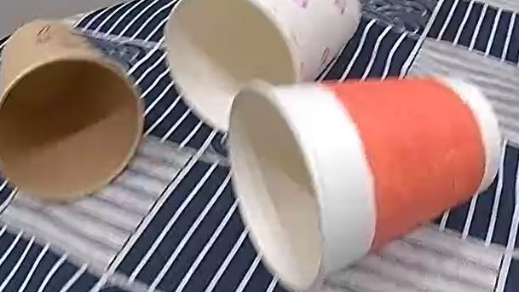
<question>With the photo rotated by two full turns, is the tan mug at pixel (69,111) to the left or right of the orange-banded white paper cup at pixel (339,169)? Format: JSON</question>
<answer>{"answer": "left"}</answer>
<question>Turn this picture upside down. Is the tan mug then on the right or left of the orange-banded white paper cup? Format: JSON</question>
<answer>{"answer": "right"}</answer>
<question>A helper must lay a rope straight from the camera to one object. Which requires the longest rope, the tan mug or the orange-banded white paper cup? Format: JSON</question>
<answer>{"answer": "the tan mug"}</answer>
<question>Ranking the objects by how close they appear to the image's bottom edge, closest first, does the orange-banded white paper cup rank above the tan mug? Format: JSON</question>
<answer>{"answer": "yes"}</answer>
<question>If paint floods the photo upward from the bottom, does the orange-banded white paper cup stay clear of it longer than the tan mug? Format: JSON</question>
<answer>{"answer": "no"}</answer>
<question>If the arm drove the camera straight at either of the tan mug or the orange-banded white paper cup at the same speed, which would leave less time to stop before impact? Format: JSON</question>
<answer>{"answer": "the orange-banded white paper cup"}</answer>
